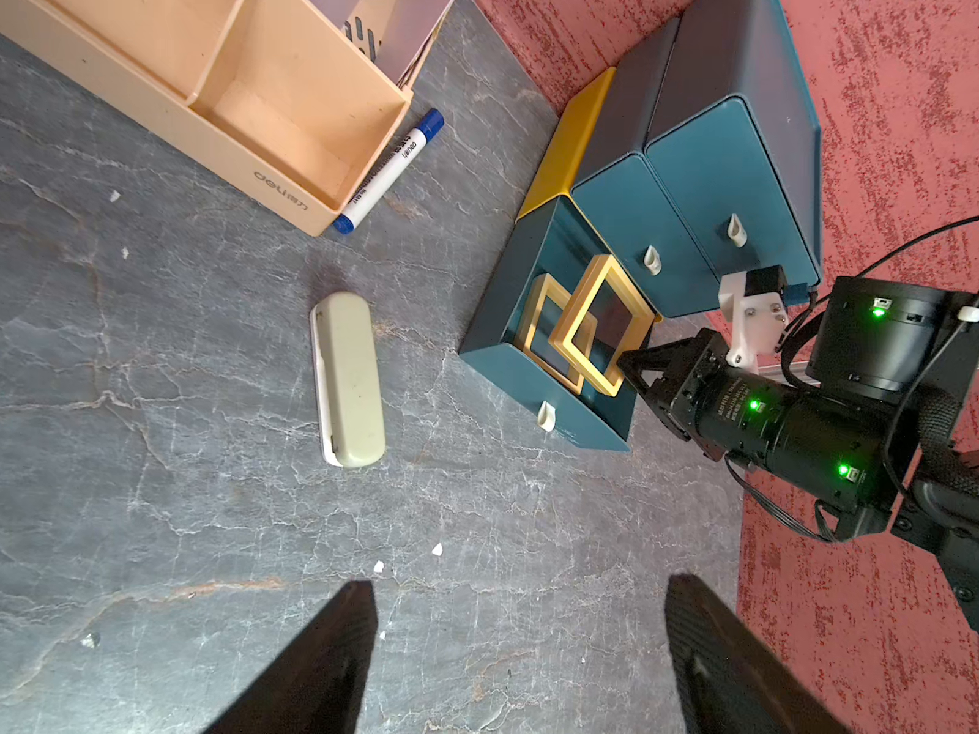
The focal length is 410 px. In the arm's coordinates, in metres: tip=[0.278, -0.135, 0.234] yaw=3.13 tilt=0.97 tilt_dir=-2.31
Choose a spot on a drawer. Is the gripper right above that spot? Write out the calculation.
Drawer: at (702, 172)
Going straight down, the gripper lands at: (268, 505)
Gap right in the image ≈ 0.226 m
Gap up in the image ≈ 0.227 m
Image right, in the arm's axes = (cos(yaw), sin(yaw)) = (cos(3.13), sin(3.13)) = (-1.000, 0.012)
Image up, in the arm's axes = (-sin(yaw), cos(yaw)) = (-0.012, -1.000)
Move = gap right × image right + gap up × image up = 0.226 × (-1.000, 0.012) + 0.227 × (-0.012, -1.000) = (-0.229, -0.224) m
Target = tip + move = (0.278, -0.135) + (-0.229, -0.224) = (0.049, -0.359) m
Length of the move = √((-0.229)² + (-0.224)²) = 0.320 m
Lined up (within 0.02 m)? 0.320 ≥ 0.02, so no
